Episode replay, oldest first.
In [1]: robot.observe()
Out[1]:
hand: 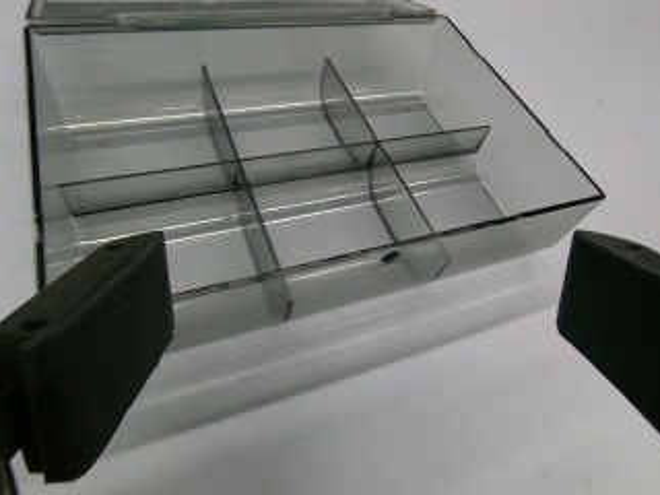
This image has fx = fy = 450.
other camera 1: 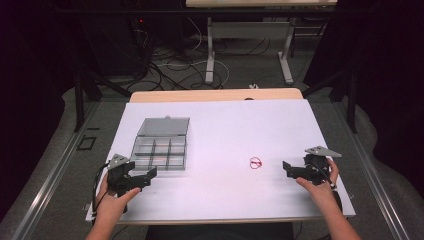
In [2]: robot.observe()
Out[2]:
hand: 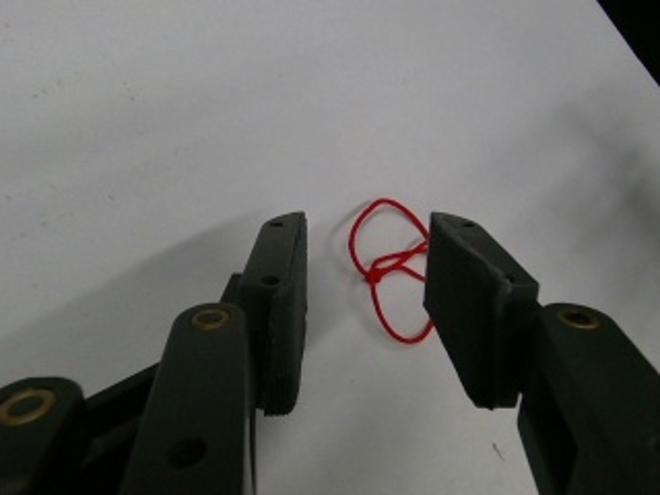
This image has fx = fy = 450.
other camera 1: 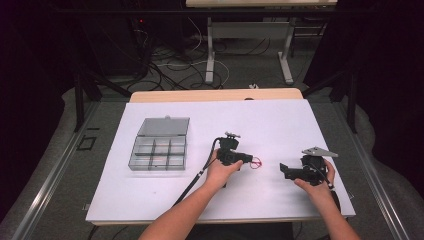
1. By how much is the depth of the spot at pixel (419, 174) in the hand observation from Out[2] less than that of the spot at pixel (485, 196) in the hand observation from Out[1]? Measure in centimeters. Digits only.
5.6
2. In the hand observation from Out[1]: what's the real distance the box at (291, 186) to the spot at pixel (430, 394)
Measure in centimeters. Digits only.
10.1
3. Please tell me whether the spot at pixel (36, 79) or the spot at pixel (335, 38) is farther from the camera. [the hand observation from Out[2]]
spot at pixel (335, 38)
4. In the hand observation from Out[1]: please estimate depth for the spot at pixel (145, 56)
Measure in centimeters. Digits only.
19.4
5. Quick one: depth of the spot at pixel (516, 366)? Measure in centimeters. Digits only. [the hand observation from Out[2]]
7.4
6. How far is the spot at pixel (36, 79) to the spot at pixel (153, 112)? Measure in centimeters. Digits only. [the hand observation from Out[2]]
2.7
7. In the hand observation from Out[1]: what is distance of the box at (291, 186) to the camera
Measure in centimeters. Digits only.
19.5
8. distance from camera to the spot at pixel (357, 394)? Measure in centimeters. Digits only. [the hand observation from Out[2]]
12.1
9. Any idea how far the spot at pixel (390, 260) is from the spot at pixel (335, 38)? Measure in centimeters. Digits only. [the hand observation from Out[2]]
8.5
